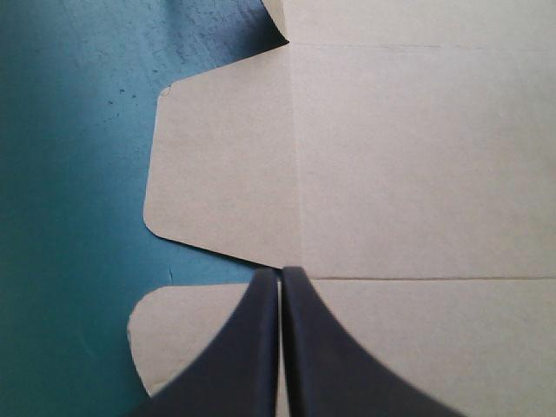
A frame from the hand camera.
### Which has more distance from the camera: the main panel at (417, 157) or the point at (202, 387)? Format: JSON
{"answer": "main panel at (417, 157)"}

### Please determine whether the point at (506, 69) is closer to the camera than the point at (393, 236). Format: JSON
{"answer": false}

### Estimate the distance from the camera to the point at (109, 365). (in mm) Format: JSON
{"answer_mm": 221}

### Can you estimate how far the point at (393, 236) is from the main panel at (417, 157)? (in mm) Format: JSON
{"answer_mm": 67}

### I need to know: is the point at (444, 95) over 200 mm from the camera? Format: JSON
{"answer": true}

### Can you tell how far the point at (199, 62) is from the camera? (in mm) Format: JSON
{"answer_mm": 334}

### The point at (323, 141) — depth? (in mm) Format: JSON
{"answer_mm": 304}

